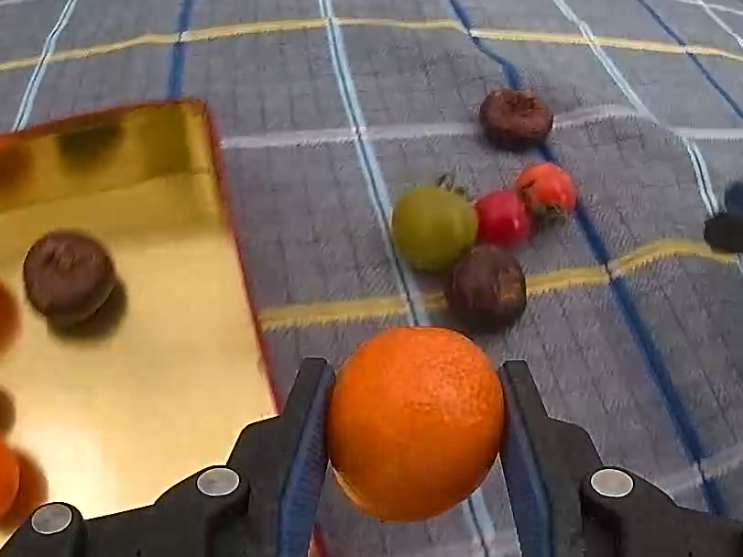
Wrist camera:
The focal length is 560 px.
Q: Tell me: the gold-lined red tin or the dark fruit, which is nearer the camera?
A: the dark fruit
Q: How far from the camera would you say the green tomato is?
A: 9.4 inches
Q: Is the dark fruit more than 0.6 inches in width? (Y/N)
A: Y
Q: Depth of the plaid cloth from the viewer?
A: 17.6 inches
